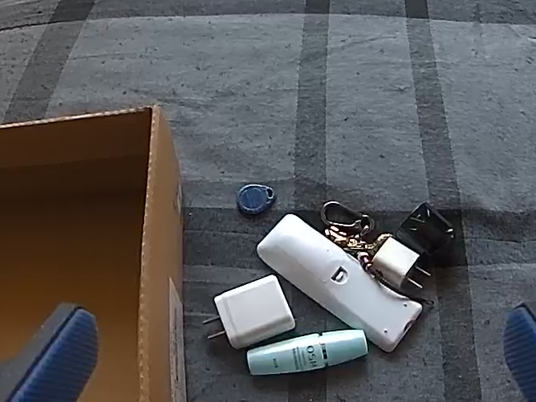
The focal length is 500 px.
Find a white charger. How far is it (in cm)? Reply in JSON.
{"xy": [253, 311], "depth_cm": 35.3}
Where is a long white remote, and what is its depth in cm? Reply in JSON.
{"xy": [315, 265], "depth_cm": 37.9}
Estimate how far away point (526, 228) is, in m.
0.404
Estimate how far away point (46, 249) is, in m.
0.391
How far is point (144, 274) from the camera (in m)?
0.266
